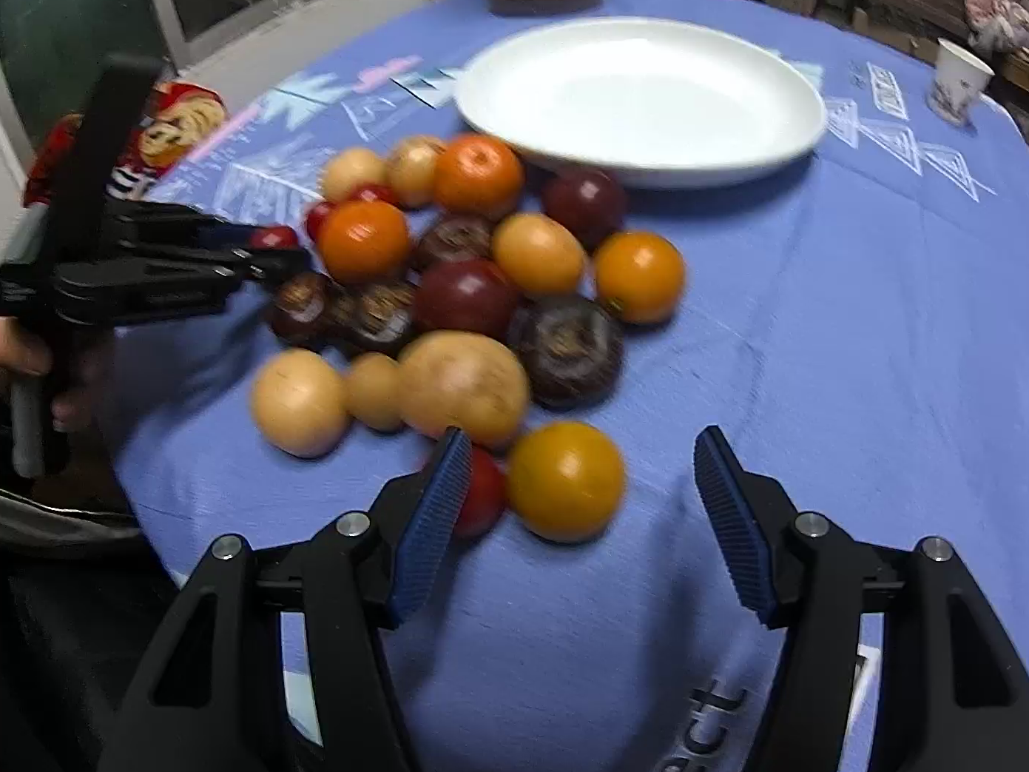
(1) check: width of the orange-yellow fruit < 20 millimeters? Answer yes or no.
Solution: no
(2) Depth to the orange-yellow fruit, please.
Solution: 122 millimeters
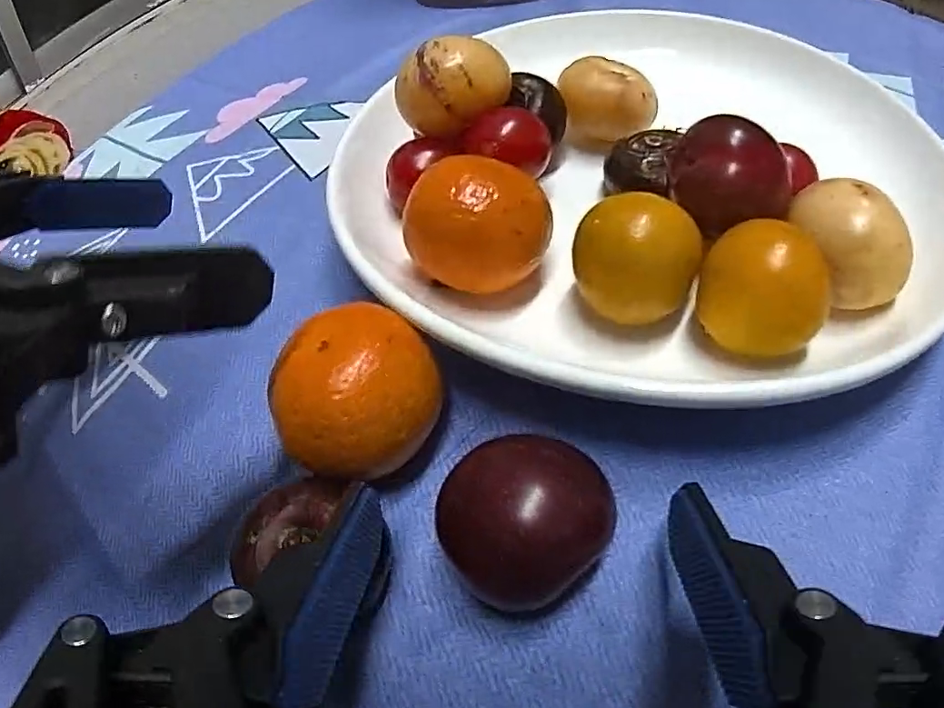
(3) check: width of the dark plum < 90 millimeters? Answer yes or no.
Solution: yes
(4) Depth to the dark plum, please.
Solution: 109 millimeters
